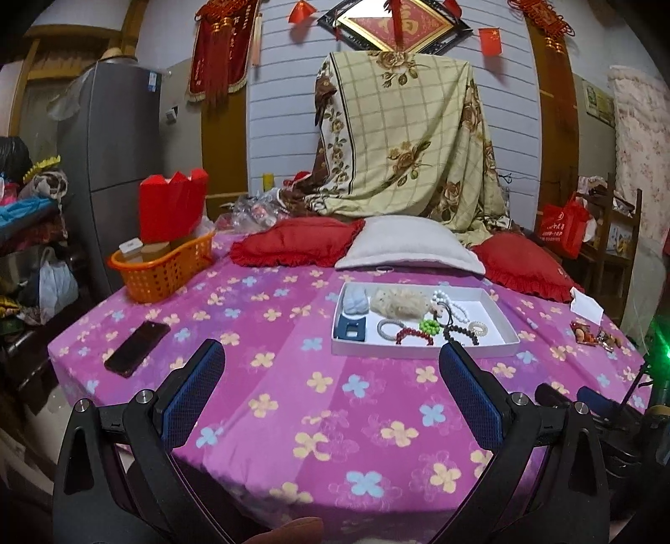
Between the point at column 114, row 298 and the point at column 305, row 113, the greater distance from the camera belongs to the point at column 305, row 113.
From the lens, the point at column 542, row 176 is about 106.9 cm away.
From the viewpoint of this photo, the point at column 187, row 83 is 119.8 cm away.
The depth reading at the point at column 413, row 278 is 66.9 cm.
